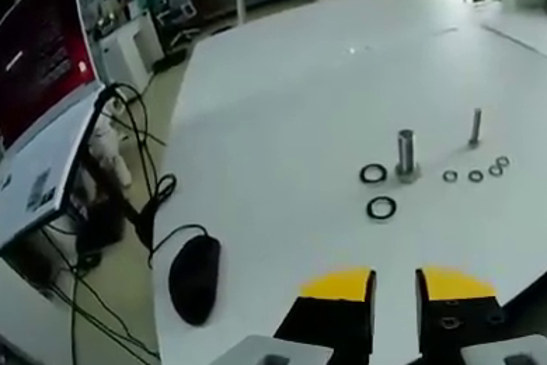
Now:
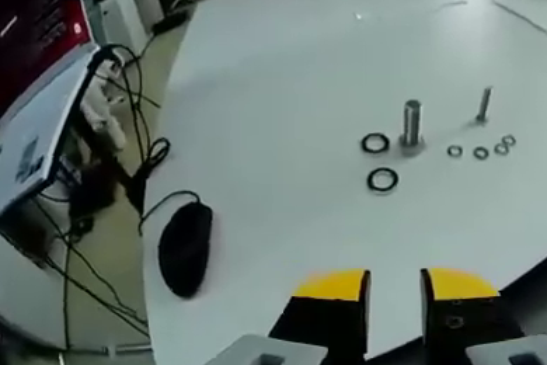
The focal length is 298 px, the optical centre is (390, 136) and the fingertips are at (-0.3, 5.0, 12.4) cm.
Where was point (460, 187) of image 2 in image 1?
[457, 210]
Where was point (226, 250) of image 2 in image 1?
[234, 279]
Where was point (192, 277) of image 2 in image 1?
[202, 304]
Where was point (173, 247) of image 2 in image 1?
[183, 277]
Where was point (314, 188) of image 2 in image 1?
[316, 219]
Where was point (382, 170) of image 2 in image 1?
[380, 198]
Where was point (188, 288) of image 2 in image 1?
[199, 316]
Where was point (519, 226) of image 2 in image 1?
[517, 244]
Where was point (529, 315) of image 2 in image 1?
[530, 329]
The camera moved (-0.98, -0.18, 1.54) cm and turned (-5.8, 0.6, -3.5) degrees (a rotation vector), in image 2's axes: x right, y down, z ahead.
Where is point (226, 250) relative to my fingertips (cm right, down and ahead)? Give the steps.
Match in image 1: (234, 279)
Lens distortion: too large to triangulate
Estimated depth ≈ 27.1 cm
Right of the camera ≈ -17.8 cm
Down from the camera ≈ 12.4 cm
From the fingertips = (right, down, depth) − fingertips = (-17.8, 12.4, 27.1) − (-0.3, 5.0, 12.4) = (-17.5, 7.4, 14.7) cm
Between the fingers? no
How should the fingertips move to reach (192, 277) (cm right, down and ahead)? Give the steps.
Match in image 1: (202, 304)
Lens distortion: too large to triangulate
Estimated depth ≈ 23.3 cm
Right of the camera ≈ -20.6 cm
Down from the camera ≈ 14.6 cm
From the fingertips = (right, down, depth) − fingertips = (-20.6, 14.6, 23.3) − (-0.3, 5.0, 12.4) = (-20.3, 9.6, 10.9) cm
Between the fingers? no
